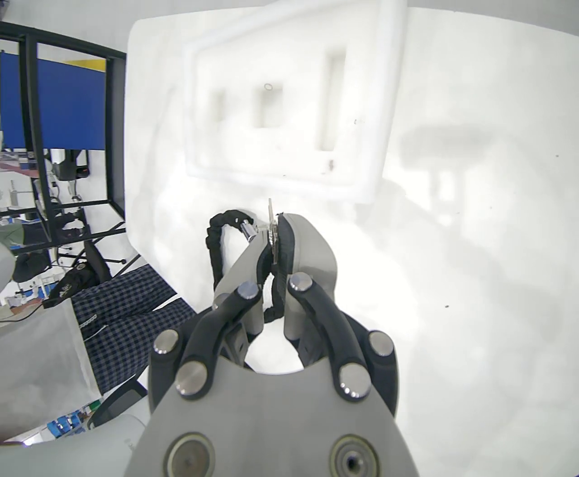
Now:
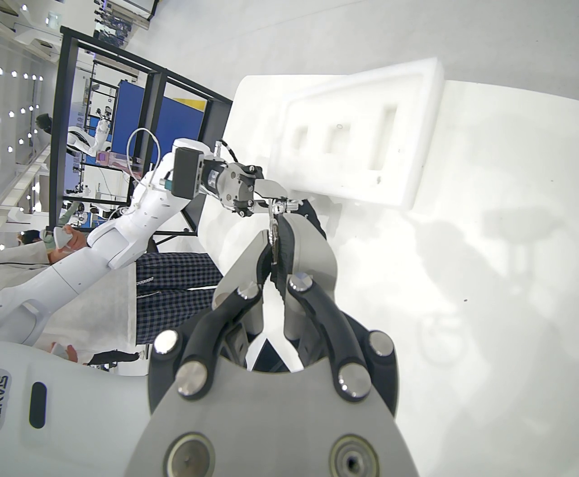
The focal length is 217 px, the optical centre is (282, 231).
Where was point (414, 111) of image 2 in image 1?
[371, 58]
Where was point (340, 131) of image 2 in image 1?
[271, 94]
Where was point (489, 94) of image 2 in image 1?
[473, 28]
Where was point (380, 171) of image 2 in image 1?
[332, 152]
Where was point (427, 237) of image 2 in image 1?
[398, 235]
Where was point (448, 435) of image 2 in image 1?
[432, 436]
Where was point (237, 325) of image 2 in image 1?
on the gripper
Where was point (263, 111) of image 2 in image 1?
[166, 69]
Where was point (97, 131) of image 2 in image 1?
out of view
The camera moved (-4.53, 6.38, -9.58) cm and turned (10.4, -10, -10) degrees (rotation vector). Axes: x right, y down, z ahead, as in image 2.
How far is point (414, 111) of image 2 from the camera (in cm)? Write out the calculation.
Match in image 1: (371, 58)
Lens distortion: too large to triangulate
Estimated depth: about 30.0 cm
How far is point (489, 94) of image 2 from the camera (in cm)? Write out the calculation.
Match in image 1: (473, 28)
Lens distortion: too large to triangulate
Estimated depth: about 25.5 cm
